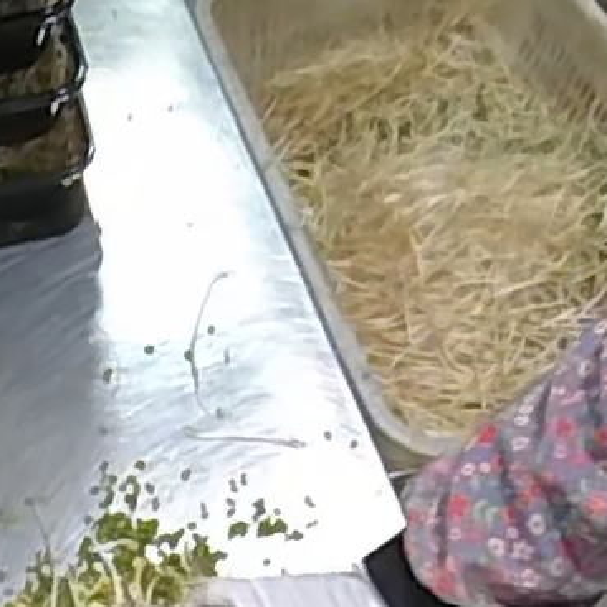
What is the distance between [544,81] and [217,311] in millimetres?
746

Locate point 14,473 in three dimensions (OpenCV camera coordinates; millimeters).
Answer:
(-173, 102, 628)

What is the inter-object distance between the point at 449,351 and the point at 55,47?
58.8cm

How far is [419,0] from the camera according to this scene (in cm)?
131.1

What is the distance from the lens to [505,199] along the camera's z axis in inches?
44.58

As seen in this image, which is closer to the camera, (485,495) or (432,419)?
(485,495)

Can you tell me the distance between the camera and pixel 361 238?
118.2 centimetres

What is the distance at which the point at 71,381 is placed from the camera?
66.5cm

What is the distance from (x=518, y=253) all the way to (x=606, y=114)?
0.205 meters

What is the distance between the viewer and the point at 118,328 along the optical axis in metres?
0.686

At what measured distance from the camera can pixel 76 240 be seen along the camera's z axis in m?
0.713

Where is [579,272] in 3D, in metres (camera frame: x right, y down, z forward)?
(0.278, -0.034, 1.141)

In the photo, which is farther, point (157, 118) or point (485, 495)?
point (157, 118)

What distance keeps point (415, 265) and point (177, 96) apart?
1.386ft

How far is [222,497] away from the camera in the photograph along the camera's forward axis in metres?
0.632

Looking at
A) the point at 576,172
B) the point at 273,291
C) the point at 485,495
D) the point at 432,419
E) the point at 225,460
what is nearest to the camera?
the point at 485,495

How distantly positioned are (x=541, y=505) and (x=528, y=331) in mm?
622

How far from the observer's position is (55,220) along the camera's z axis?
0.713m

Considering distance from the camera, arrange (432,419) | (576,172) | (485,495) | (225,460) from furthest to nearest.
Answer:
(576,172) > (432,419) > (225,460) > (485,495)

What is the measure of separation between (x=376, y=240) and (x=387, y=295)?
72mm

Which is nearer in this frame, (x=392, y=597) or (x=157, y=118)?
(x=392, y=597)

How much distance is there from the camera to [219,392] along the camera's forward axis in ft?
2.190

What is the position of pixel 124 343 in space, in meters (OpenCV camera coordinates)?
(-0.115, 0.026, 0.681)
